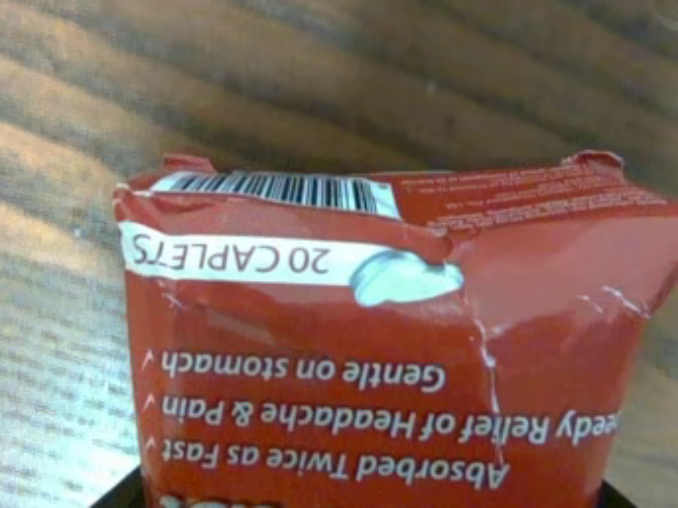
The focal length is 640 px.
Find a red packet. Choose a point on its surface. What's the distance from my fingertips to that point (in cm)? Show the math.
Where the fingertips would meet: at (337, 487), depth ≈ 9.5 cm
Red packet: at (389, 317), depth ≈ 7.0 cm
Ahead = object depth - fingertip depth = 7.0 - 9.5 = -2.5 cm
Right of the fingertips ≈ 0.6 cm
Down from the fingertips ≈ -2.7 cm
Distance = √(ahead² + right² + down²) = √((-2.5)² + 0.6² + (-2.7)²) = 3.7 cm
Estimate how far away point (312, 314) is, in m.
0.071
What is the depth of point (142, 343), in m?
0.074
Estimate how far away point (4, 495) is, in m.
0.115
